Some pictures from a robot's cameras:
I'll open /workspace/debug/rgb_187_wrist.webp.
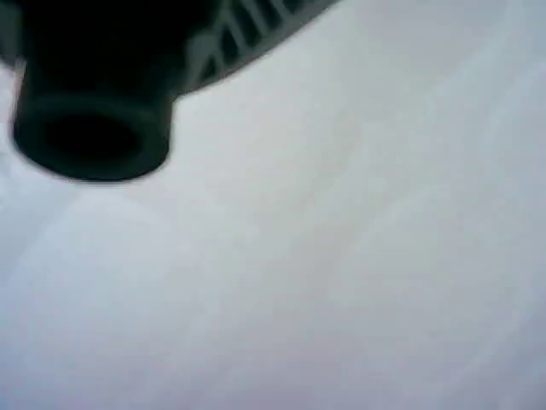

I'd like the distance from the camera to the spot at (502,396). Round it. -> about 11 inches
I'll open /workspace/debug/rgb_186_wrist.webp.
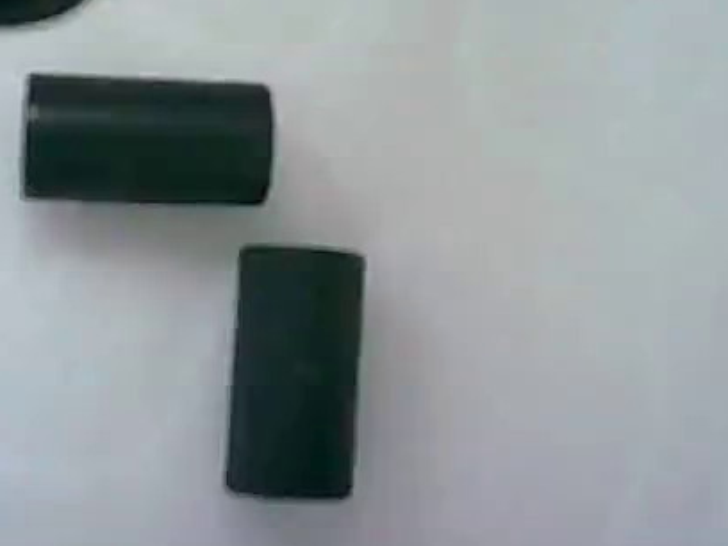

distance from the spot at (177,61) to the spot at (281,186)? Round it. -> about 2 inches
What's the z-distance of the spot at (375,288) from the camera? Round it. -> about 11 inches
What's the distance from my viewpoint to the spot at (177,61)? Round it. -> about 10 inches
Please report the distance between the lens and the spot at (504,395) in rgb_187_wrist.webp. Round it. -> about 11 inches
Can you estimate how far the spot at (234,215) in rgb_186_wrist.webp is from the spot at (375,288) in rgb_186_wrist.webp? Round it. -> about 2 inches
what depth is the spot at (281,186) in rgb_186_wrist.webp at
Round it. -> about 10 inches
